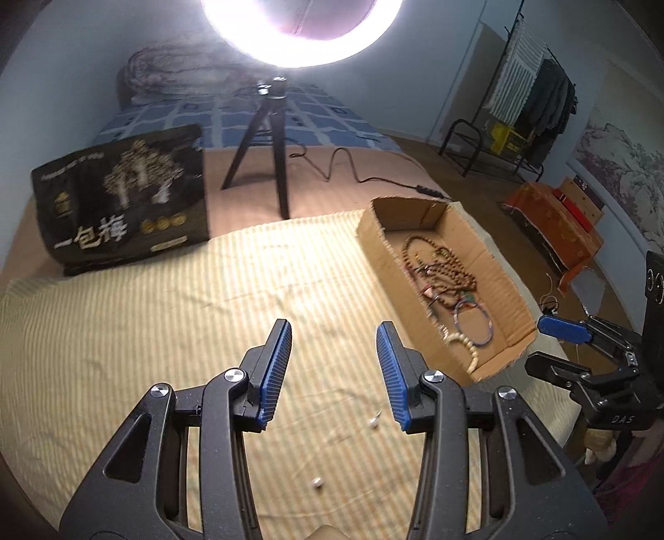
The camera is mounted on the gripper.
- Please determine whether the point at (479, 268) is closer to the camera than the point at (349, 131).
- Yes
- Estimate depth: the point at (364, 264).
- 33.6 cm
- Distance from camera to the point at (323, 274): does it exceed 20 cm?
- Yes
